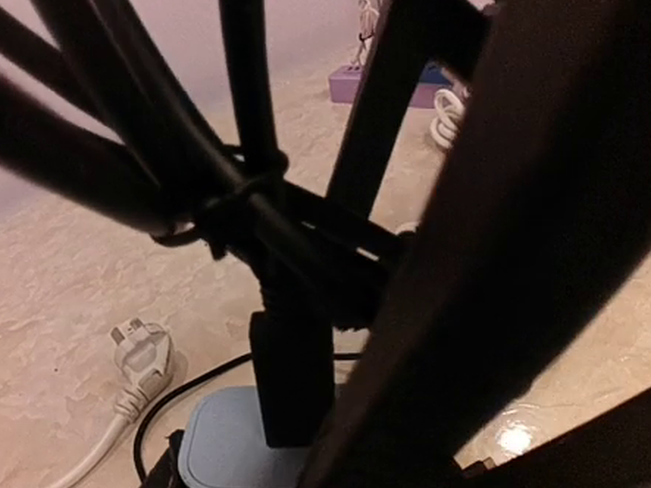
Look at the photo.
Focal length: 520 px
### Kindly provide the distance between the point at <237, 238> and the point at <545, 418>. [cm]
About 20.9 cm

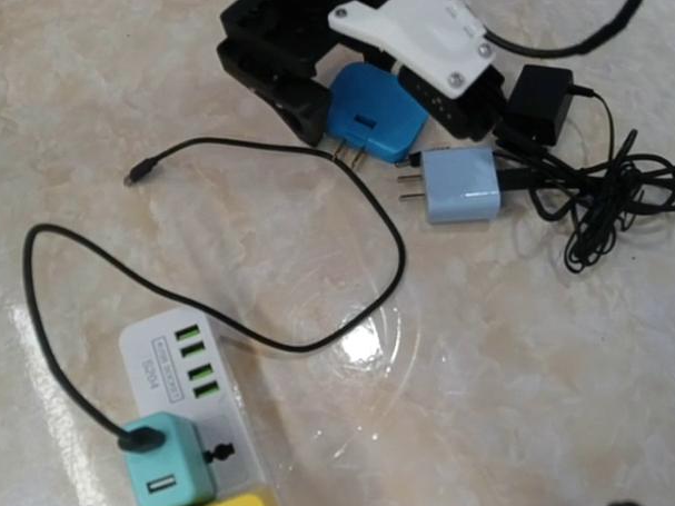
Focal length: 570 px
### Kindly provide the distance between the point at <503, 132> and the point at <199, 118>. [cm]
About 19.6 cm

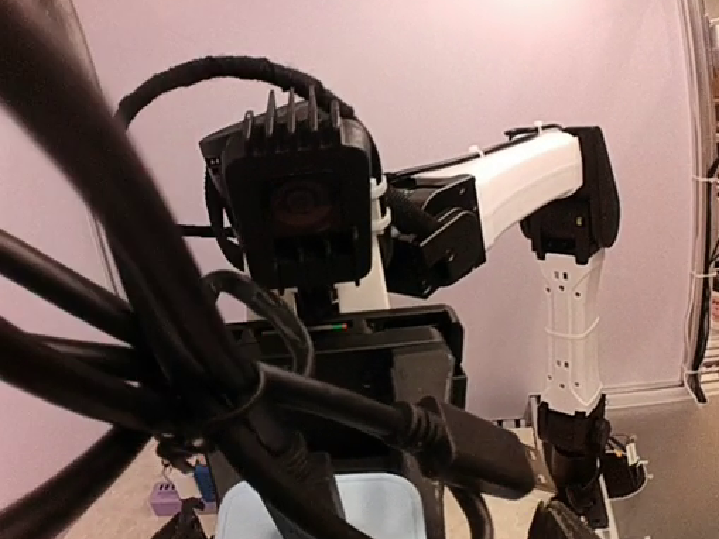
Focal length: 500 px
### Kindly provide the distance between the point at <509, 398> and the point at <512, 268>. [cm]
About 24.1 cm

